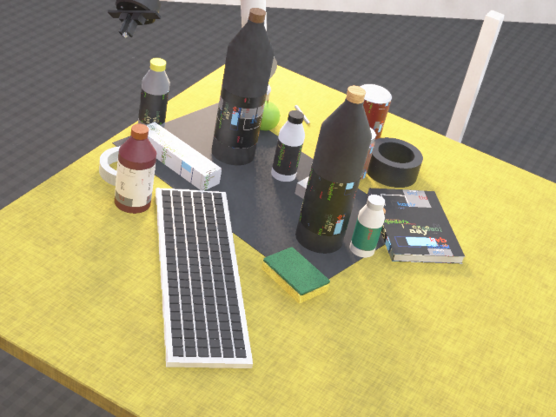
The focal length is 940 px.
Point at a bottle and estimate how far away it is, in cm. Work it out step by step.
Pixel: (288, 148)
Opposite edges: (281, 181), (297, 110)
Apparent size = √((297 - 281)² + (181 - 110)²) = 73 px
True size ≈ 14.6 cm
Distance = focal length · true size / apparent size = 940 · 14.6 / 73 = 188.0 cm
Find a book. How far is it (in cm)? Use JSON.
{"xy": [417, 228], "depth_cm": 176.2}
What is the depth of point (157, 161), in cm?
181.9
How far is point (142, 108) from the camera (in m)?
1.876
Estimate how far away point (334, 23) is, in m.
4.322
